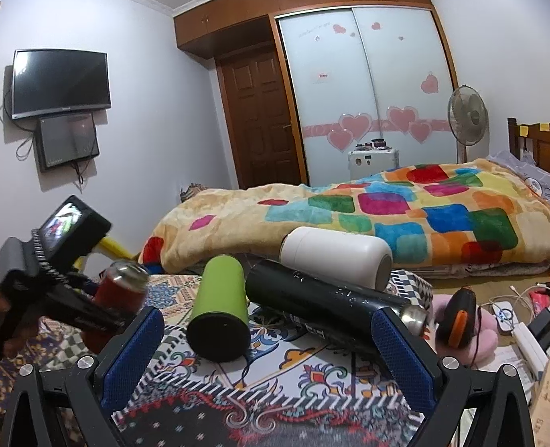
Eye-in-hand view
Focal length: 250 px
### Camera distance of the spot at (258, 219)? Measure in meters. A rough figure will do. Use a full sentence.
The camera sees the spot at (258, 219) at a depth of 0.7 metres.

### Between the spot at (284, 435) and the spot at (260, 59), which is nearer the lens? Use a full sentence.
Of the two, the spot at (260, 59) and the spot at (284, 435), the one nearest the camera is the spot at (284, 435).

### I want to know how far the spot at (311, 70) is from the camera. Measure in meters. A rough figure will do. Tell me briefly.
The spot at (311, 70) is at a depth of 1.9 metres.

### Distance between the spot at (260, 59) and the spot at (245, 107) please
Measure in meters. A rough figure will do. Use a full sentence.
The Euclidean distance from the spot at (260, 59) to the spot at (245, 107) measures 0.6 metres.

